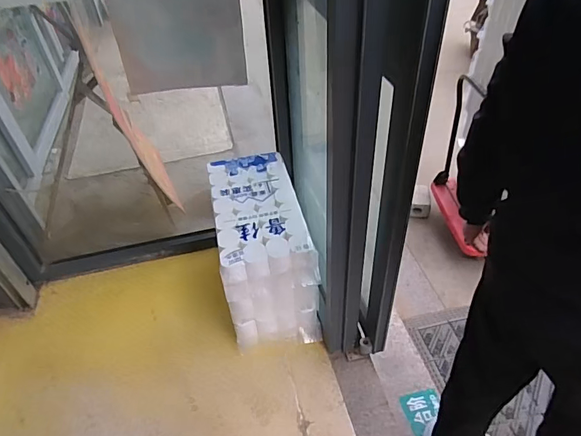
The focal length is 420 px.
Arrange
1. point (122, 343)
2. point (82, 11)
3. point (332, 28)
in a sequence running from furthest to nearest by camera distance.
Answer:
point (122, 343)
point (82, 11)
point (332, 28)

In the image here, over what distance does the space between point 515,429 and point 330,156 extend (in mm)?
1314

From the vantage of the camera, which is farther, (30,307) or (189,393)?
(30,307)

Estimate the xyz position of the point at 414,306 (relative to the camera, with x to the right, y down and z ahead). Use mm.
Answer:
(586, 416, 1987)

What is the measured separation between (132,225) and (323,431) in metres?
1.236

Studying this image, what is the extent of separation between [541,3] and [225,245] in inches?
39.85

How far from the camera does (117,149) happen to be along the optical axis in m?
2.419

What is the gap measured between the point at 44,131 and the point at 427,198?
7.533 feet

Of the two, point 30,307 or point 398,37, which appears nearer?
point 398,37

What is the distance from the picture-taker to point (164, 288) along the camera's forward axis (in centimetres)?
177.9

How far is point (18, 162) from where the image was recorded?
6.883 ft

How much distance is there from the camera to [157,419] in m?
1.403

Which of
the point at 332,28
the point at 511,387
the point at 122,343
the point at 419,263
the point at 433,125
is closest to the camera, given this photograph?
the point at 332,28

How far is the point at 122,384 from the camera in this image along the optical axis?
1.494 m

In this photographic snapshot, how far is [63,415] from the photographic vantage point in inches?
56.31

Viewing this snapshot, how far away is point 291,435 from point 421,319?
0.893m

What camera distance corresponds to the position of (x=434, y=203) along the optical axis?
7.749 feet

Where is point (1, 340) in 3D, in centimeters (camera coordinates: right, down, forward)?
(-110.9, 47.1, 161.7)

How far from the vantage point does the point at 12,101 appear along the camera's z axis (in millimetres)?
2191

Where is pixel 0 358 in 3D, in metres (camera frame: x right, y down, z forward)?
(-1.081, 0.522, 1.571)

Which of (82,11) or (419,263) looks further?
(419,263)

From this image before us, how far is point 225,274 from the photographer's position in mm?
1299

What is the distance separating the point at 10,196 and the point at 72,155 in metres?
0.693
